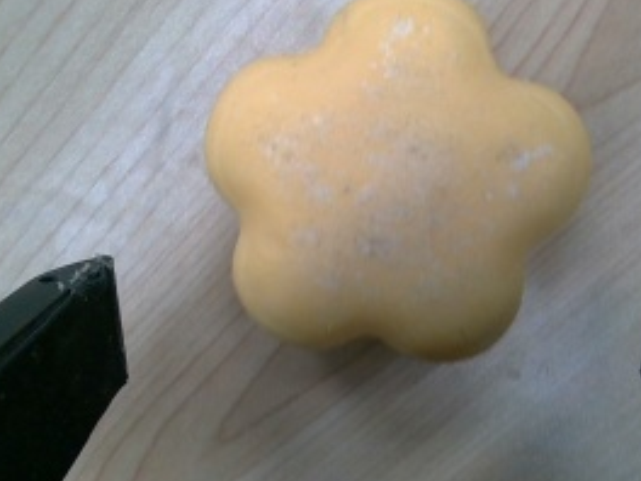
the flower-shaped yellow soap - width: 5.8cm
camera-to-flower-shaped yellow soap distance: 8.1cm
